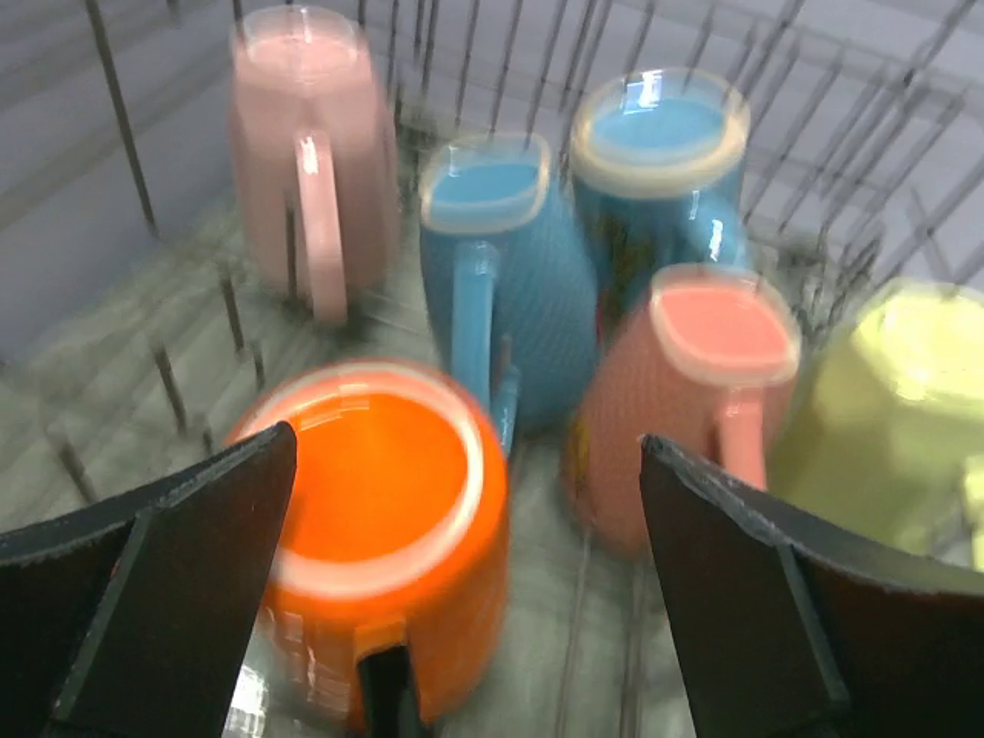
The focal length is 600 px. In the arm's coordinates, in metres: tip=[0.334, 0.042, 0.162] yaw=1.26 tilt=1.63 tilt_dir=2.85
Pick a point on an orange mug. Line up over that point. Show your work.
Orange mug: pixel (394, 538)
Spot straight below the gripper: (451, 485)
Gap right in the image ≈ -0.014 m
Gap up in the image ≈ -0.016 m
Image right, in the arm's axes = (cos(yaw), sin(yaw)) = (cos(1.26), sin(1.26)) = (0.306, 0.952)
Image up, in the arm's axes = (-sin(yaw), cos(yaw)) = (-0.952, 0.306)
Move = gap right · image right + gap up · image up = -0.014 · (0.306, 0.952) + (-0.016) · (-0.952, 0.306) = (0.011, -0.018) m
Target = tip + move = (0.334, 0.042) + (0.011, -0.018) = (0.345, 0.024) m
Distance to move = √(0.011² + (-0.018)²) = 0.021 m
Lined up before the move (within 0.02 m)? 0.021 ≥ 0.02, so no
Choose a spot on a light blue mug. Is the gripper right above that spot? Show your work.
Light blue mug: pixel (511, 283)
Spot straight below the gripper: (451, 485)
Gap right in the image ≈ 0.017 m
Gap up in the image ≈ 0.093 m
Image right, in the arm's axes = (cos(yaw), sin(yaw)) = (cos(1.26), sin(1.26)) = (0.306, 0.952)
Image up, in the arm's axes = (-sin(yaw), cos(yaw)) = (-0.952, 0.306)
Move = gap right · image right + gap up · image up = 0.017 · (0.306, 0.952) + 0.093 · (-0.952, 0.306) = (-0.083, 0.045) m
Target = tip + move = (0.334, 0.042) + (-0.083, 0.045) = (0.251, 0.087) m
Distance to move = √((-0.083)² + 0.045²) = 0.094 m
Lined up (within 0.02 m)? 0.094 ≥ 0.02, so no
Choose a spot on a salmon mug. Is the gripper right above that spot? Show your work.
Salmon mug: pixel (312, 134)
Spot straight below the gripper: (451, 485)
Gap right in the image ≈ -0.071 m
Gap up in the image ≈ 0.158 m
Image right, in the arm's axes = (cos(yaw), sin(yaw)) = (cos(1.26), sin(1.26)) = (0.306, 0.952)
Image up, in the arm's axes = (-sin(yaw), cos(yaw)) = (-0.952, 0.306)
Move = gap right · image right + gap up · image up = -0.071 · (0.306, 0.952) + 0.158 · (-0.952, 0.306) = (-0.172, -0.019) m
Target = tip + move = (0.334, 0.042) + (-0.172, -0.019) = (0.162, 0.023) m
Distance to move = √((-0.172)² + (-0.019)²) = 0.173 m
Lined up (within 0.02 m)? 0.173 ≥ 0.02, so no
